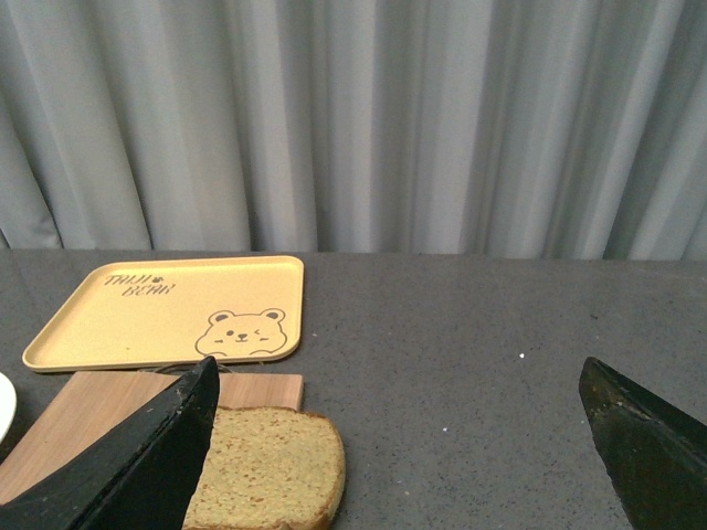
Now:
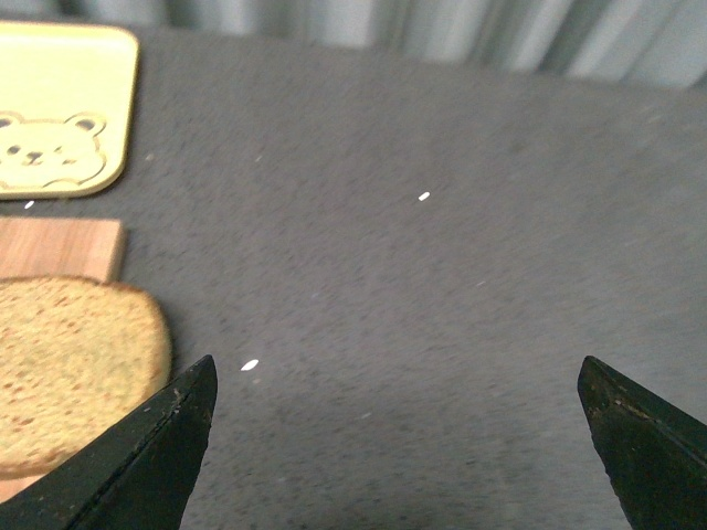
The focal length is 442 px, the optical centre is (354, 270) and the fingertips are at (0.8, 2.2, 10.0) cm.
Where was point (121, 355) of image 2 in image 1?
[316, 459]
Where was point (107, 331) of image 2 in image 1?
[305, 443]
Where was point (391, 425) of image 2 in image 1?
out of view
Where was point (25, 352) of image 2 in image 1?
[255, 455]
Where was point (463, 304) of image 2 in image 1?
[569, 438]
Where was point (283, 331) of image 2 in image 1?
[423, 456]
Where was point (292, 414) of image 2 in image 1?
[438, 521]
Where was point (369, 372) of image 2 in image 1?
[497, 490]
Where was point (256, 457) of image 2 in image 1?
out of view
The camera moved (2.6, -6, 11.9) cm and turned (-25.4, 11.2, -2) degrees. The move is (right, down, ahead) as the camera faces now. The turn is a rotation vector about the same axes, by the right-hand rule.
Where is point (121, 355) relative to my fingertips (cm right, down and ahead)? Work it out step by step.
Same point in image 1: (316, 459)
Lens distortion: small
With the camera's turn undone = (316, 459) rotated by (25.4, -11.2, 2) degrees = (229, 252)
Disparity in x = 229 - 121 = 108 px
Pixels from centre = 229 - 354 = -125 px
Depth = (focal length * move right - pixels from centre * move ahead) / disparity = (442 * 2.6 - (-125) * 11.9) / 108 = (1149.2 - (-1487.5)) / 108 = 2636.7 / 108 = 24.4 cm
Right of the camera = (x - centre x) * depth / focal length = (121 - 354) * 24.4 / 442 = -12.9 cm
Down from the camera = (y - centre y) * depth / focal length = (355 - 270) * 24.4 / 442 = 4.7 cm
From the fingertips = (right, down, depth) - fingertips = (-12.9, 4.7, 24.4) - (0.8, 2.2, 10.0) = (-13.7, 2.5, 14.4) cm
Between the fingers? no
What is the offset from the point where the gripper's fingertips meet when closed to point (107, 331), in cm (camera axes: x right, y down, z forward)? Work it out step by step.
Same point in image 1: (305, 443)
Lens distortion: small
With the camera's turn undone = (305, 443) rotated by (25.4, -11.2, 2) degrees = (217, 238)
Disparity in x = 217 - 107 = 110 px
Pixels from centre = 217 - 354 = -137 px
Depth = (focal length * move right - pixels from centre * move ahead) / disparity = (442 * 2.6 - (-137) * 11.9) / 110 = (1149.2 - (-1630.3)) / 110 = 2779.5 / 110 = 25.3 cm
Right of the camera: about -14.3 cm
Down from the camera: about 3.6 cm
From the fingertips = (right, down, depth) - fingertips = (-14.3, 3.6, 25.3) - (0.8, 2.2, 10.0) = (-15.1, 1.4, 15.3) cm
Between the fingers? no
